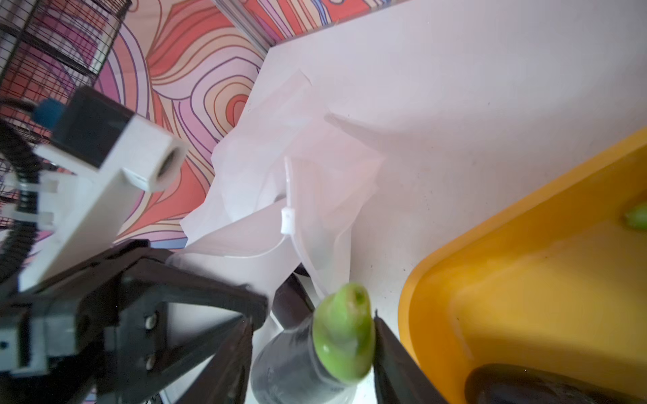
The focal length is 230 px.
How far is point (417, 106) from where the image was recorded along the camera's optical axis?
0.939ft

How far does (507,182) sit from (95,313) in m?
0.298

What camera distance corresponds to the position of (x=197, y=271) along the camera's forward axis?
0.456ft

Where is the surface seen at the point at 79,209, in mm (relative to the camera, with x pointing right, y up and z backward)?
(-112, -3, -108)

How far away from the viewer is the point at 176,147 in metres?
0.128

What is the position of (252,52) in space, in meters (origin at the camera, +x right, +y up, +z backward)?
(-0.166, 0.387, -0.628)

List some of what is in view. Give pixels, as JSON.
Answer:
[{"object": "eggplant", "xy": [343, 335]}]

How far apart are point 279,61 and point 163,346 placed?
22.90 inches

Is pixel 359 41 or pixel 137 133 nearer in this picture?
pixel 137 133

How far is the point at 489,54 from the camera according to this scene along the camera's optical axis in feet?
0.819

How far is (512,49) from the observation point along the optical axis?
0.776 feet

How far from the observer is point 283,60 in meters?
0.544

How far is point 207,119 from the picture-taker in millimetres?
597

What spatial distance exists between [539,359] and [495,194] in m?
0.121

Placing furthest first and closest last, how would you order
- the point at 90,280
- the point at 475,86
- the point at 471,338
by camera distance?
1. the point at 475,86
2. the point at 471,338
3. the point at 90,280

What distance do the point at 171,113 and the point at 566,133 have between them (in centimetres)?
66.8

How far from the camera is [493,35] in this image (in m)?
0.254

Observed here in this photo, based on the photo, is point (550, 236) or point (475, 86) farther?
point (475, 86)
